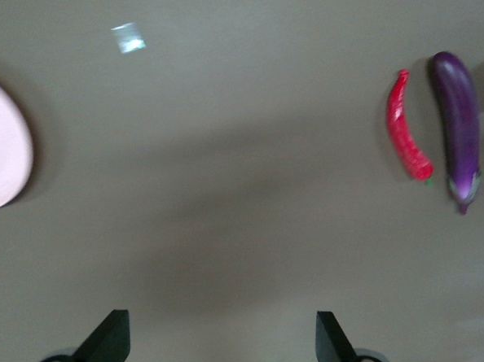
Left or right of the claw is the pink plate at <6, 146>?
left
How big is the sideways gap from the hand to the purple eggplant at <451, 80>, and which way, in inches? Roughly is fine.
11in right
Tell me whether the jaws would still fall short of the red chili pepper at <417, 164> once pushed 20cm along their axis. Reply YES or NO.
YES
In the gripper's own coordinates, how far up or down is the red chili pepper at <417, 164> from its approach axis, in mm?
86mm up
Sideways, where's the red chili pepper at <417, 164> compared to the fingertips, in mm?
261mm right
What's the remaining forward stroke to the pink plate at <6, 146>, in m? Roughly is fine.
0.25m
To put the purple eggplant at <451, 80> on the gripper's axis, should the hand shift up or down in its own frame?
up
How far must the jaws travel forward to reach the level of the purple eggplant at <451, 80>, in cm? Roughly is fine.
26cm
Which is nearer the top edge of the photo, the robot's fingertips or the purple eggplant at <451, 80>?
the purple eggplant at <451, 80>
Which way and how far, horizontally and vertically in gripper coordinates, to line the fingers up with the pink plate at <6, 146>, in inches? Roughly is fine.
12in left, 4in up
